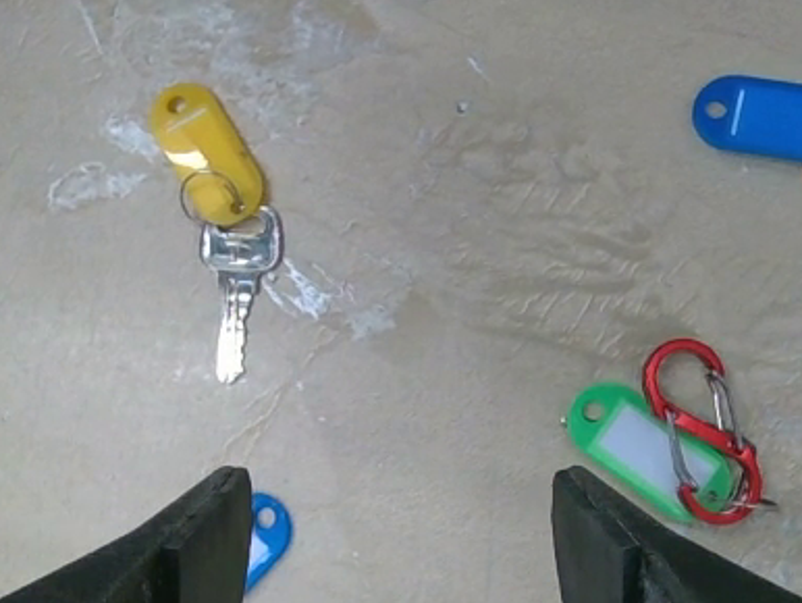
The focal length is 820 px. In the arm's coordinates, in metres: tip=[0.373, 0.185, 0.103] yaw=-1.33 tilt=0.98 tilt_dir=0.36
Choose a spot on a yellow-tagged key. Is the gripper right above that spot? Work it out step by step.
Yellow-tagged key: pixel (219, 173)
Where the gripper would land: (455, 474)
Offset right in the picture: about -0.067 m
Offset up in the picture: about 0.088 m
Picture right, in the arm's axes = (cos(yaw), sin(yaw)) = (cos(-1.33), sin(-1.33)) = (0.238, -0.971)
Picture up, in the arm's axes = (-sin(yaw), cos(yaw)) = (0.971, 0.238)
Move = offset right * picture right + offset up * picture up = -0.067 * (0.238, -0.971) + 0.088 * (0.971, 0.238) = (0.070, 0.086) m
Goal = tip + move = (0.373, 0.185) + (0.070, 0.086) = (0.443, 0.271) m
Distance to move = sqrt(0.070^2 + 0.086^2) = 0.111 m
Lined up (within 0.02 m)? 0.111 >= 0.02, so no
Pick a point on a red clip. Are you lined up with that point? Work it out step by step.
Red clip: pixel (722, 437)
Where the gripper would land: (455, 474)
Offset right in the picture: about 0.073 m
Offset up in the picture: about 0.010 m
Picture right, in the arm's axes = (cos(yaw), sin(yaw)) = (cos(-1.33), sin(-1.33)) = (0.238, -0.971)
Picture up, in the arm's axes = (-sin(yaw), cos(yaw)) = (0.971, 0.238)
Move = offset right * picture right + offset up * picture up = 0.073 * (0.238, -0.971) + 0.010 * (0.971, 0.238) = (0.027, -0.069) m
Goal = tip + move = (0.373, 0.185) + (0.027, -0.069) = (0.400, 0.116) m
Distance to move = sqrt(0.027^2 + (-0.069)^2) = 0.074 m
Lined up (within 0.02 m)? 0.074 >= 0.02, so no
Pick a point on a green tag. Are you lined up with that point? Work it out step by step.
Green tag: pixel (616, 429)
Where the gripper would land: (455, 474)
Offset right in the picture: about 0.045 m
Offset up in the picture: about 0.013 m
Picture right, in the arm's axes = (cos(yaw), sin(yaw)) = (cos(-1.33), sin(-1.33)) = (0.238, -0.971)
Picture up, in the arm's axes = (-sin(yaw), cos(yaw)) = (0.971, 0.238)
Move = offset right * picture right + offset up * picture up = 0.045 * (0.238, -0.971) + 0.013 * (0.971, 0.238) = (0.023, -0.041) m
Goal = tip + move = (0.373, 0.185) + (0.023, -0.041) = (0.396, 0.144) m
Distance to move = sqrt(0.023^2 + (-0.041)^2) = 0.047 m
Lined up (within 0.02 m)? 0.047 >= 0.02, so no
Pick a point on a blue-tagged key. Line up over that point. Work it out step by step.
Blue-tagged key: pixel (746, 115)
Where the gripper would land: (455, 474)
Offset right in the picture: about 0.082 m
Offset up in the picture: about 0.097 m
Picture right, in the arm's axes = (cos(yaw), sin(yaw)) = (cos(-1.33), sin(-1.33)) = (0.238, -0.971)
Picture up, in the arm's axes = (-sin(yaw), cos(yaw)) = (0.971, 0.238)
Move = offset right * picture right + offset up * picture up = 0.082 * (0.238, -0.971) + 0.097 * (0.971, 0.238) = (0.114, -0.057) m
Goal = tip + move = (0.373, 0.185) + (0.114, -0.057) = (0.487, 0.128) m
Distance to move = sqrt(0.114^2 + (-0.057)^2) = 0.127 m
Lined up to begin with (within 0.02 m)? 0.127 >= 0.02, so no
